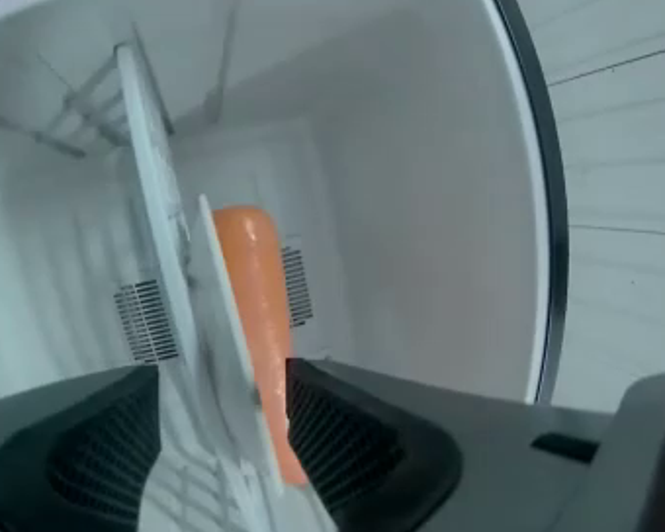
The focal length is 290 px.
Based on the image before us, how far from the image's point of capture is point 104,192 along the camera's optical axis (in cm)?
21.1

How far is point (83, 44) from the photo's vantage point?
7.3 centimetres

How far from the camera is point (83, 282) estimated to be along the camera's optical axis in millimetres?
218

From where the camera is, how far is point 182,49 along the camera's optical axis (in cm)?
11.1

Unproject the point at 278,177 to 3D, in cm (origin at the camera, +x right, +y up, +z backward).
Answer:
(-4.8, 8.4, -27.0)

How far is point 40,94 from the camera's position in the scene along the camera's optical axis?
8.7cm

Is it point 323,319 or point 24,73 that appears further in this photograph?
point 323,319

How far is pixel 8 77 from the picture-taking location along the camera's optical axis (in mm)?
63

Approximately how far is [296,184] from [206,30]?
17.7 centimetres

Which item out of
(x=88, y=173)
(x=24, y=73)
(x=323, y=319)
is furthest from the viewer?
(x=323, y=319)

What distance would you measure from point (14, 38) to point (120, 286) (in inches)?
9.12

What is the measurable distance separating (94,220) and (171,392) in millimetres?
193

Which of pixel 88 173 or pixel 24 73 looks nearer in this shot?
pixel 24 73

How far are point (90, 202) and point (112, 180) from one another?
3.1 centimetres

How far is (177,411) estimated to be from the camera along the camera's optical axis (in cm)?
27.1

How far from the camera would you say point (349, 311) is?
321mm

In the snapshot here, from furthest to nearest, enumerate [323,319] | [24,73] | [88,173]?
[323,319], [88,173], [24,73]

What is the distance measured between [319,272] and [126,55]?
246 millimetres

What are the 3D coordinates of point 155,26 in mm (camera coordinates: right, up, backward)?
(-69, 105, -87)

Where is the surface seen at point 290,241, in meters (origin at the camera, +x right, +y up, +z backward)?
(-0.039, 0.023, -0.283)

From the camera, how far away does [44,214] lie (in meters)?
0.190

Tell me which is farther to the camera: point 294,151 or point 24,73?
point 294,151

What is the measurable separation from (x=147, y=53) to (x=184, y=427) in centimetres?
34.0
